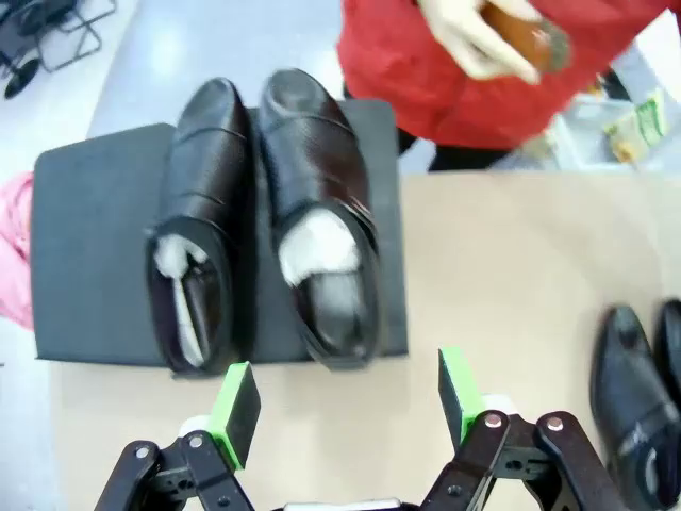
Which is closer: the surface at (x=139, y=168), the surface at (x=585, y=160)? Reply in plain English.
That would be the surface at (x=139, y=168).

Would you say the surface at (x=521, y=438) lies more than 50 mm from where the camera is? Write 1 for yes and 0 for no.
1

Work out which of the surface at (x=572, y=454) and the stand at pixel (x=94, y=256) is closer to the camera. Reply in plain English.
The closer one is the surface at (x=572, y=454).

Along the viewing direction, how far away is the surface at (x=416, y=319)? Use millimetres. Reply in plain English.
Depth: 414 mm.

Quick one: depth of the surface at (x=332, y=187)? Use millimetres. Reply in plain English.
Approximately 267 mm.

